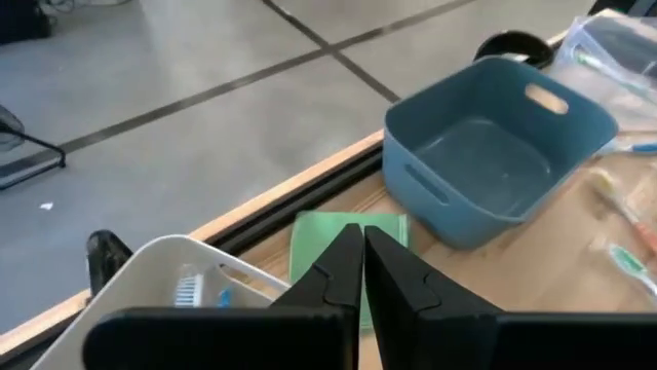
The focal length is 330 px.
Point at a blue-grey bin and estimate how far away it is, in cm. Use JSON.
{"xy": [485, 150], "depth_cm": 37.4}
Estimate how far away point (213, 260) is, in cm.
20.7
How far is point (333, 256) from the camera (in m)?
0.08
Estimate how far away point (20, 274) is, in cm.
108.9
